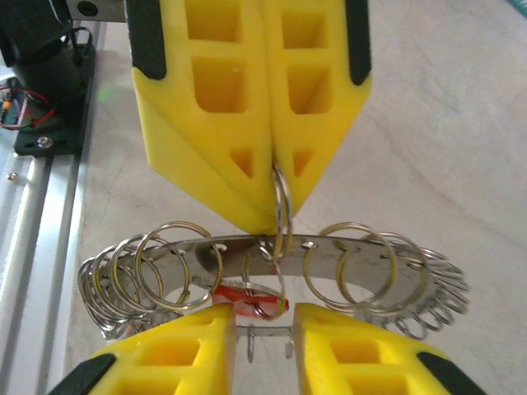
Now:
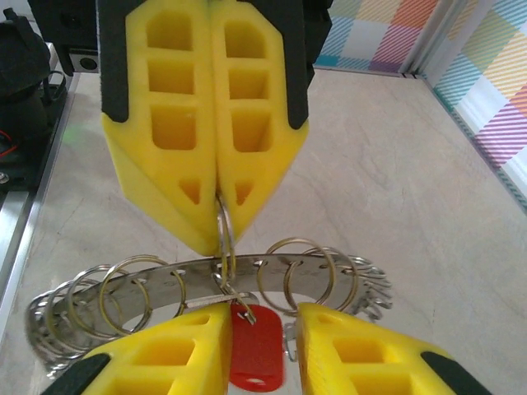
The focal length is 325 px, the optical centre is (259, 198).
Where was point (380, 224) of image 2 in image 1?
[456, 150]
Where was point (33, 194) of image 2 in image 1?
[78, 156]
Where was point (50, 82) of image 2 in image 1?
[78, 42]
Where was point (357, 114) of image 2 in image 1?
[412, 34]
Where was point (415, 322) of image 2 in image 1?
[514, 255]
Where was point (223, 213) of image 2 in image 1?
moved
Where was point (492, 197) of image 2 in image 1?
out of view
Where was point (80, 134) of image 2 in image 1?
[115, 92]
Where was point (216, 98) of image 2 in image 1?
moved
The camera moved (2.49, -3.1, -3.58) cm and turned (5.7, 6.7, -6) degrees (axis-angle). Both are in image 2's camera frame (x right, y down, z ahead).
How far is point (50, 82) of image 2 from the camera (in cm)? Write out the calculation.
Match in image 1: (78, 42)
Lens distortion: small
With the camera's turn undone = (78, 42) rotated by (-5.7, -6.7, 6) degrees = (51, 50)
Disparity in y = 50 - 82 = -32 px
Pixels from centre = 50 - 198 = -148 px
Depth = (focal length * move down - pixels from centre * move ahead) / disparity = (325 * (-3.1) - (-148) * (-3.58)) / (-32) = (-1007.5 - 529.84) / (-32) = -1537.34 / (-32) = 48.0 cm
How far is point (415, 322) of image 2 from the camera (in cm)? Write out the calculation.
Match in image 1: (514, 255)
Lens distortion: small
With the camera's turn undone = (514, 255) rotated by (-5.7, -6.7, 6) degrees = (455, 306)
Disparity in x = 455 - 415 = 40 px
Pixels from centre = 455 - 259 = 196 px
Depth = (focal length * move right - pixels from centre * move ahead) / disparity = (325 * 2.49 - 196 * (-3.58)) / 40 = (809.25 - (-701.68)) / 40 = 1510.93 / 40 = 37.8 cm
